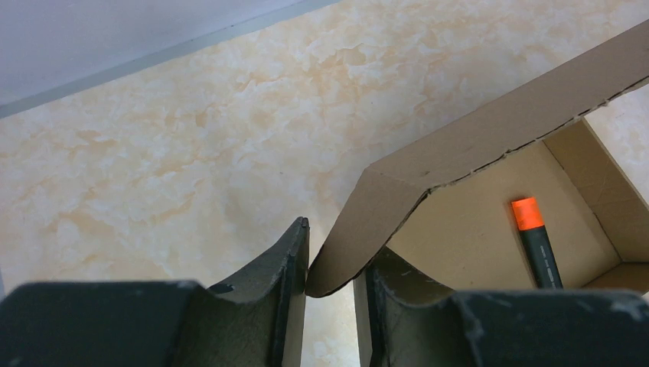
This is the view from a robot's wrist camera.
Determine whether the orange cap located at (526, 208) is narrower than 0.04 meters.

yes

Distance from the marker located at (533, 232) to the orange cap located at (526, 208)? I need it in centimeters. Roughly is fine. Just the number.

3

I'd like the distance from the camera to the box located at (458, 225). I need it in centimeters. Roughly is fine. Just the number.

37

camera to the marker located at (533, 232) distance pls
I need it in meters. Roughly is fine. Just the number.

0.35

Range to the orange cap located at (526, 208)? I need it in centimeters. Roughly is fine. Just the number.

36

